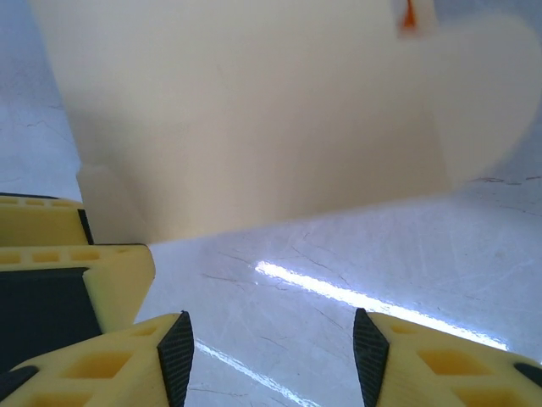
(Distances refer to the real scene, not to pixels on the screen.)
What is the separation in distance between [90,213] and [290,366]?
0.436 ft

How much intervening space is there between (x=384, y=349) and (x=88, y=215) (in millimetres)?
141

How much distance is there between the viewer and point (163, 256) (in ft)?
0.738

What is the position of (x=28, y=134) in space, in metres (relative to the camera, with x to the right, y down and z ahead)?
(-0.209, -0.061, 0.288)

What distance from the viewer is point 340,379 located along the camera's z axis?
171mm

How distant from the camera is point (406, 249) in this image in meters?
0.144

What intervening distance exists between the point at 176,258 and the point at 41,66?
0.193 m

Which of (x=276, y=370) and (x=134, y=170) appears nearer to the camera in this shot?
(x=134, y=170)

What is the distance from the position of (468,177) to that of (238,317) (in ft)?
0.468

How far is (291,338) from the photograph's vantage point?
0.182 metres

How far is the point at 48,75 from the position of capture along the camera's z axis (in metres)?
0.258

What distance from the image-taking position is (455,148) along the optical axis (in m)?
0.128

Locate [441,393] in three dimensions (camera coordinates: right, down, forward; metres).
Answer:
(0.028, 0.031, 0.054)

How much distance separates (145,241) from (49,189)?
18.4 centimetres

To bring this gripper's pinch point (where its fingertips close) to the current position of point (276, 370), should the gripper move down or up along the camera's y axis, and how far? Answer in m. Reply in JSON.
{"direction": "down", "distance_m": 0.061}

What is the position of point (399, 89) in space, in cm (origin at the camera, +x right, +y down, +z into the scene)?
(5.3, -4.6, 13.3)

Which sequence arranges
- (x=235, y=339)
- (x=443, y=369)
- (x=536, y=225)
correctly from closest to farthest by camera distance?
(x=443, y=369) → (x=536, y=225) → (x=235, y=339)

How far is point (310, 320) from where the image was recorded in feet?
0.570

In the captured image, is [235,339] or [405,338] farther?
[235,339]

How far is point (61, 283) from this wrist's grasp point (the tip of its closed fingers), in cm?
6.7

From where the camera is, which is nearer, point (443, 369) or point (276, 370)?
point (443, 369)

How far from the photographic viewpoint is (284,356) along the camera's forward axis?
0.187 meters

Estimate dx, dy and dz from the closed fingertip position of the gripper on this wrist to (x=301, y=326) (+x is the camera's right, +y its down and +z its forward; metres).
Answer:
(0.017, 0.030, 0.085)

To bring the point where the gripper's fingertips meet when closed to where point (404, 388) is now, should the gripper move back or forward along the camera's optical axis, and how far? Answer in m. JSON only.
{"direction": "back", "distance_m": 0.033}

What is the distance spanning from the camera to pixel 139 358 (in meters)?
0.065

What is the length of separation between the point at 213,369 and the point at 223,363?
12 mm

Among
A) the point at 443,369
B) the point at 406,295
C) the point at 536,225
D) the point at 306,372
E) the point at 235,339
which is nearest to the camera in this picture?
the point at 443,369
